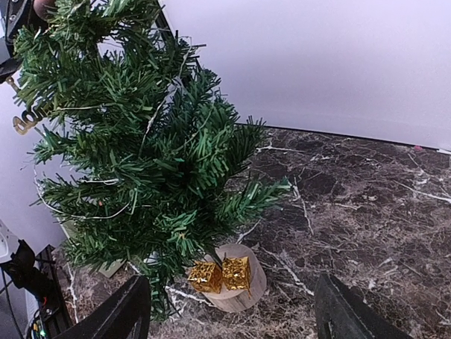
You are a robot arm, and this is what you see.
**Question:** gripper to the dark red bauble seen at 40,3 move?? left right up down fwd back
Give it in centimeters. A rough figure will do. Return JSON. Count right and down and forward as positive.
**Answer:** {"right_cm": -17, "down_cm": -15, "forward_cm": 14}

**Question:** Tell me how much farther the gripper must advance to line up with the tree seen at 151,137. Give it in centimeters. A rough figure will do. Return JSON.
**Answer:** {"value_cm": 10}

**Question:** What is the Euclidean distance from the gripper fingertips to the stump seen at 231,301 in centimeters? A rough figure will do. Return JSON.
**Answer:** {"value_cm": 25}

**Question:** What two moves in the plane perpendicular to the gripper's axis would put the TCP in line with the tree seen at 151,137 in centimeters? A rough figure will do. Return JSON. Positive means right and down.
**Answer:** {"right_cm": -6, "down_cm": -3}

